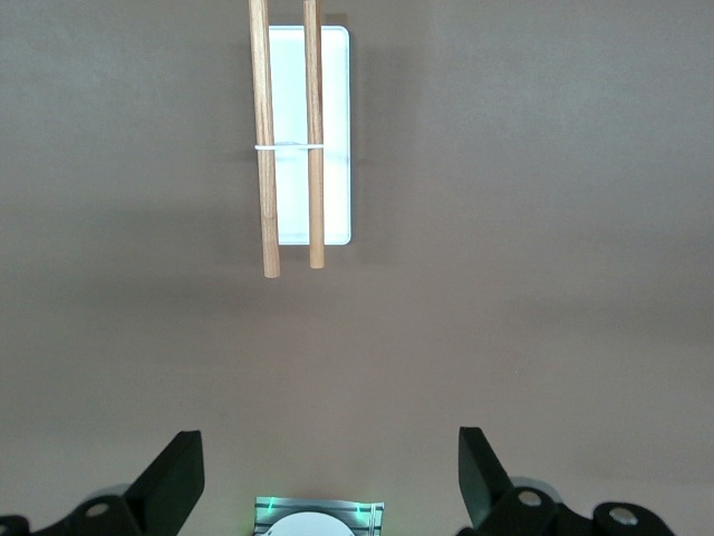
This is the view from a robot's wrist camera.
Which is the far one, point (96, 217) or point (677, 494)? point (677, 494)
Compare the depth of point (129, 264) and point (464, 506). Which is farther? point (464, 506)
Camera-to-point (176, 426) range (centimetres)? 60.6
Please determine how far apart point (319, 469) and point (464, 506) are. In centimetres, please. 22.8
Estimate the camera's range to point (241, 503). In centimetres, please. 64.5
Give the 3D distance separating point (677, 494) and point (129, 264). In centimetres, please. 84.3
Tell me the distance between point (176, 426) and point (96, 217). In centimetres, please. 30.2
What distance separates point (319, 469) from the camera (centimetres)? 62.9
